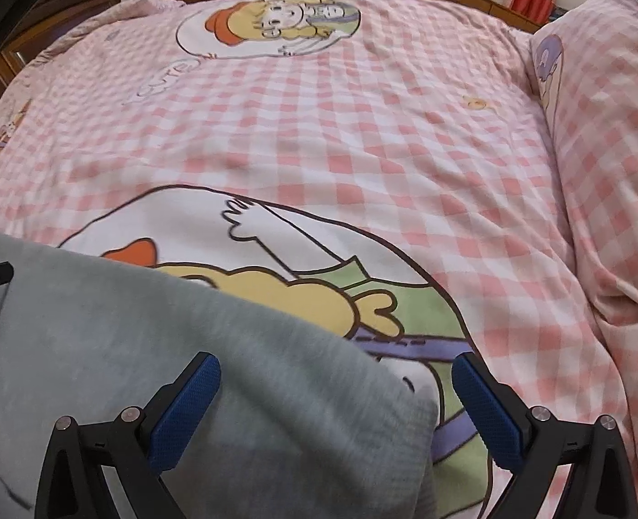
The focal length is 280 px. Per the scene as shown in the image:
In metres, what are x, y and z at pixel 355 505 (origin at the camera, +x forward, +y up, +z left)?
(0.082, -0.101, -0.013)

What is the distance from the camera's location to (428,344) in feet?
0.428

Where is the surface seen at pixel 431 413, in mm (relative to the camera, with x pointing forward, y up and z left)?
(106, -70, -50)

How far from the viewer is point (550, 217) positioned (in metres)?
0.180

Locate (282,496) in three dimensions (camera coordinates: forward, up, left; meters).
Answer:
(0.087, -0.100, 0.018)

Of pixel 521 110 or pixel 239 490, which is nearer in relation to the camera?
pixel 239 490

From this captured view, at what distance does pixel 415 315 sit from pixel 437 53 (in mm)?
455

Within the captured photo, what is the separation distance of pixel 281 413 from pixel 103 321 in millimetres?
115

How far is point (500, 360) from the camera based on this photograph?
0.123 metres

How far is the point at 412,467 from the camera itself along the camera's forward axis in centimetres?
8.8

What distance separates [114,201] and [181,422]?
0.182 m

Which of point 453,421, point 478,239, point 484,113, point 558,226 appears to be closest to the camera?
point 453,421

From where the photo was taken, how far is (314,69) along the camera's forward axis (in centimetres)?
31.0

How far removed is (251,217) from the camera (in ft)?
0.540

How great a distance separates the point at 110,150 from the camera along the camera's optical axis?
0.206 metres

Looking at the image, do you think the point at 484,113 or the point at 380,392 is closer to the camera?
the point at 380,392

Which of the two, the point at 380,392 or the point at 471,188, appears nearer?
the point at 380,392

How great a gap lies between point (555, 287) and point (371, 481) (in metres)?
0.160

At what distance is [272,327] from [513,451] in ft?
0.341

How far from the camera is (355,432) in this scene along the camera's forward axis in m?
0.096

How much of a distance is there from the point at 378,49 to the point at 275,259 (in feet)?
1.280

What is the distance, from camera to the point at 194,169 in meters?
0.186

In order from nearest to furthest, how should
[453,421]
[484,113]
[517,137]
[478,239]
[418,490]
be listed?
[418,490]
[453,421]
[478,239]
[517,137]
[484,113]
